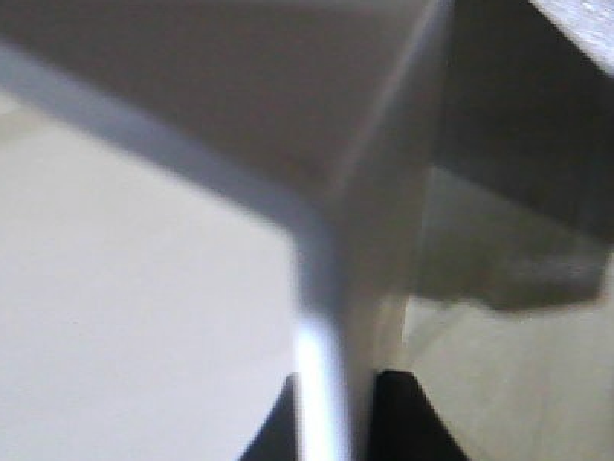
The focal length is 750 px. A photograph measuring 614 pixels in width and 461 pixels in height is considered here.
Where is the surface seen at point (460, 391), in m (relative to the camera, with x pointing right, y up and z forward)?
(0.132, -0.138, 0.642)

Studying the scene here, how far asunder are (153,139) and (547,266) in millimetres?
553

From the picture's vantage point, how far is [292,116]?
10.1cm

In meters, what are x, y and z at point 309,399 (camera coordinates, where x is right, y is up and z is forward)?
(0.000, -0.023, 0.105)

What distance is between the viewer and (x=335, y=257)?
0.266 feet

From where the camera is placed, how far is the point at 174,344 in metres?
0.30

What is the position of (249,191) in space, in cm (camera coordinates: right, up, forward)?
(-0.6, 0.4, 7.8)

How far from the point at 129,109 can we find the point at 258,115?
0.056 ft

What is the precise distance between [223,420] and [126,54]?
20.3cm

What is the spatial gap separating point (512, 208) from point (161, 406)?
39.0 centimetres

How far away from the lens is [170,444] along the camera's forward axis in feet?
0.90

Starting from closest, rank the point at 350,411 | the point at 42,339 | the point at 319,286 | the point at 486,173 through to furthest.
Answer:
1. the point at 319,286
2. the point at 350,411
3. the point at 42,339
4. the point at 486,173

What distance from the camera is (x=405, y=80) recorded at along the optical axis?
15.4 cm

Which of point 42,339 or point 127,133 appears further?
point 42,339

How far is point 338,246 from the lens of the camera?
0.272ft

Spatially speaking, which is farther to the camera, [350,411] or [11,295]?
[11,295]

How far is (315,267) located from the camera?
0.254 ft

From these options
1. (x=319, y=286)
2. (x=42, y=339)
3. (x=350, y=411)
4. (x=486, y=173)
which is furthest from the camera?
(x=486, y=173)

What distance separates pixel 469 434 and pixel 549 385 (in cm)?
8.1

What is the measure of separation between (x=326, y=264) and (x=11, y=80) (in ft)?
0.14

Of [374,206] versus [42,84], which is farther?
[374,206]

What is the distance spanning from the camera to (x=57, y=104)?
0.285ft

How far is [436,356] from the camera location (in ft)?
2.12
